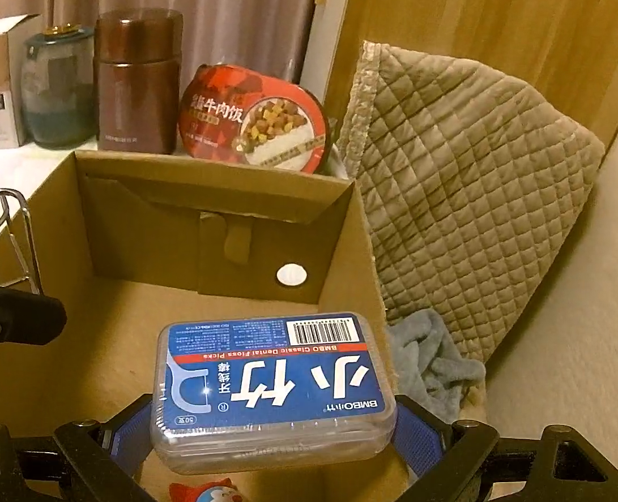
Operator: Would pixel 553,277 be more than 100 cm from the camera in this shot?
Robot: No.
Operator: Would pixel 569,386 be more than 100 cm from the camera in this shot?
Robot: No.
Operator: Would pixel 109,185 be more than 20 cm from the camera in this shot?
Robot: Yes.
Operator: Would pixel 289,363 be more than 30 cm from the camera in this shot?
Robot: No.
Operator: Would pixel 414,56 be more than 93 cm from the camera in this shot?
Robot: No.
